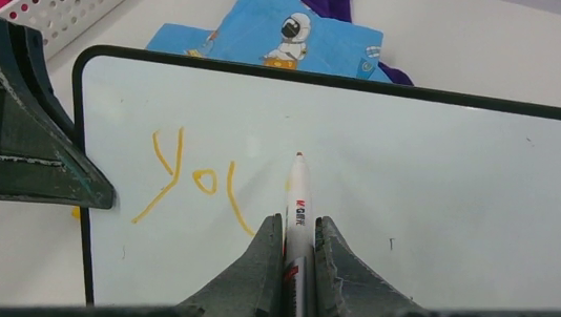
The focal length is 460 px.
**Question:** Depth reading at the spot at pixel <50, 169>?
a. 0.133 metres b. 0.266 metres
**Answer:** b.

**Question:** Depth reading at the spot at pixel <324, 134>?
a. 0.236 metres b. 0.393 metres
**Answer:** a.

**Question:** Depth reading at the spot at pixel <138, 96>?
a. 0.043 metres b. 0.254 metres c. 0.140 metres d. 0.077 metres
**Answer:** b.

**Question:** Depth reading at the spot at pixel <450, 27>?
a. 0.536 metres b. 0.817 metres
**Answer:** a.

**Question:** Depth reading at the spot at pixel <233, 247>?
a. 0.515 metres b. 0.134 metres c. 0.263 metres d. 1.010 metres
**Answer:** c.

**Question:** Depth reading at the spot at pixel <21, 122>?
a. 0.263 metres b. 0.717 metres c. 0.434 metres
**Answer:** a.

